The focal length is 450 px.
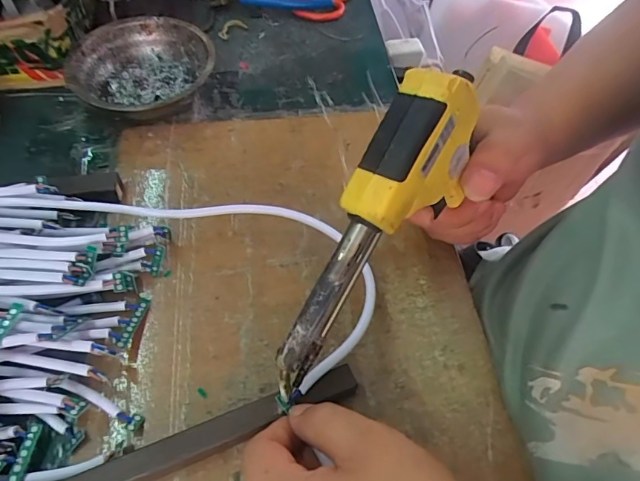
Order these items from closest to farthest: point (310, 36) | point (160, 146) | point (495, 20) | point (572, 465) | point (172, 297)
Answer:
point (572, 465) → point (172, 297) → point (160, 146) → point (310, 36) → point (495, 20)

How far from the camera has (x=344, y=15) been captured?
0.500 metres

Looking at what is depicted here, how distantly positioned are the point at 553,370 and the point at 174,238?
257mm

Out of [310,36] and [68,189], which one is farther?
[310,36]

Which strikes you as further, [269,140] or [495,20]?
[495,20]

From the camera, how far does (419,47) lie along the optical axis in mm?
576

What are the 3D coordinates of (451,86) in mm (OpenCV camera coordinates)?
(62, -73, 221)

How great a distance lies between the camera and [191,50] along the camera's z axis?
42.4cm

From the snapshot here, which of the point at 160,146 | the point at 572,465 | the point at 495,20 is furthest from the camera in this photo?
the point at 495,20

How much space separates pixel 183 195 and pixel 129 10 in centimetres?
26.8

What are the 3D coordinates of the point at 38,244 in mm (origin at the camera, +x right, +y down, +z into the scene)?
(-182, 3, 278)

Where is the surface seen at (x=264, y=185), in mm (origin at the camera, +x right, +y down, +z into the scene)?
(-46, -45, 364)

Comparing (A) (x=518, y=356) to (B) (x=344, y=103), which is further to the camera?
(B) (x=344, y=103)

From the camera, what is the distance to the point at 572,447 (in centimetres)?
23.7

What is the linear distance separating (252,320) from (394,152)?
0.486ft

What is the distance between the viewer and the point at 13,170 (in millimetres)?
360

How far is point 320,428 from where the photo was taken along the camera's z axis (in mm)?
214

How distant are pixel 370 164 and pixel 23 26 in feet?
1.130

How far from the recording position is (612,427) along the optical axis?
0.744 ft

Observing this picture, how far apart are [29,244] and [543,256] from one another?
33.8 cm

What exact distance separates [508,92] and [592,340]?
0.712m

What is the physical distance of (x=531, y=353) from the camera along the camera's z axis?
269mm

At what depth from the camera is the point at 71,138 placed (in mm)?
382
